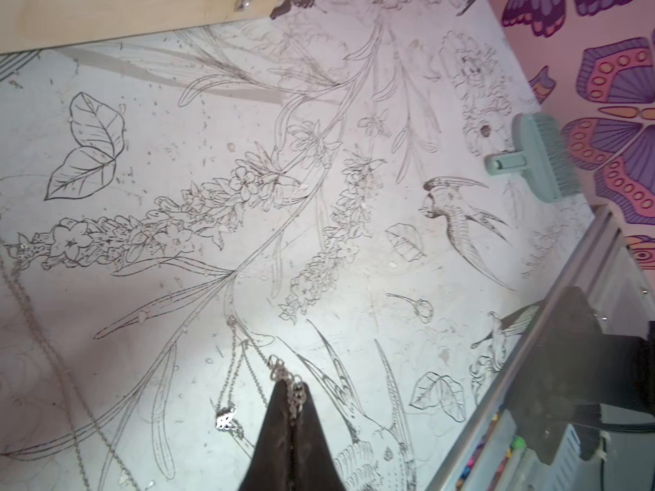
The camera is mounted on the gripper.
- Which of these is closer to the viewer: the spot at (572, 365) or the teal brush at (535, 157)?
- The spot at (572, 365)
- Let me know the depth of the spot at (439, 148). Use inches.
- 12.9 in
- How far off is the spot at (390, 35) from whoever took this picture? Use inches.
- 12.6 in
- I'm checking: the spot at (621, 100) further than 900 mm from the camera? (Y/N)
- N
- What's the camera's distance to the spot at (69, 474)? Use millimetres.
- 125 mm
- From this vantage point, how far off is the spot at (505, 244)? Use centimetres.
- 35.6 cm
